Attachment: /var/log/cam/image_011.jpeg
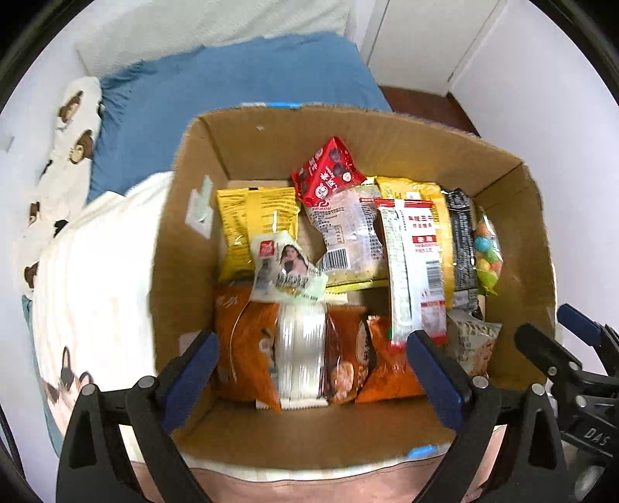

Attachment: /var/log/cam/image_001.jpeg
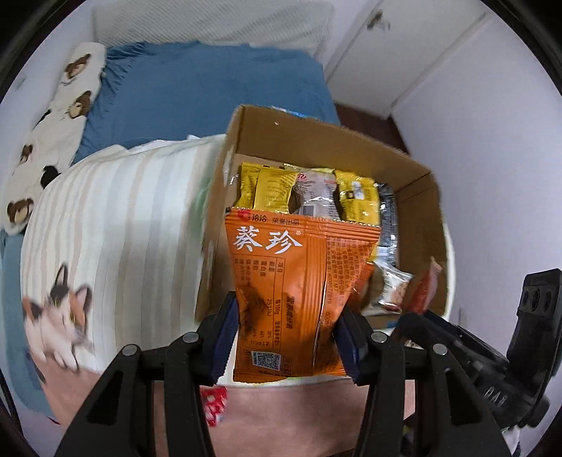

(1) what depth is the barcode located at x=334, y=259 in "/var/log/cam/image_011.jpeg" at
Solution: 19.8 centimetres
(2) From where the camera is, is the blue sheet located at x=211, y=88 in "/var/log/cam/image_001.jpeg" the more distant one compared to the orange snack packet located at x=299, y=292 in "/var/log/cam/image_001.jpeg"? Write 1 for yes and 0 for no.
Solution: 1
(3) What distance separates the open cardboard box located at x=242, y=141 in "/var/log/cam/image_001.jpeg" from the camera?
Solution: 28.1 centimetres
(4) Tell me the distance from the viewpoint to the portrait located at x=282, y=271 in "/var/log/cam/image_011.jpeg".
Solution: 18.0 centimetres
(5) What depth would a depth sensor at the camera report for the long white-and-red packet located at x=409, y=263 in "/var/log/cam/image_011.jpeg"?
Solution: 18.8 centimetres
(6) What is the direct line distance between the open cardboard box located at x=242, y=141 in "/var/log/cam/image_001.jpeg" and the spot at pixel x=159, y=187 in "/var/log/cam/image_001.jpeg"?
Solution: 13.5 centimetres
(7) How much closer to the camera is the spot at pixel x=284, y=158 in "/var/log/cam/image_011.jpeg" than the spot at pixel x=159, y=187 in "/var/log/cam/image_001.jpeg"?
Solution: 5.2 centimetres
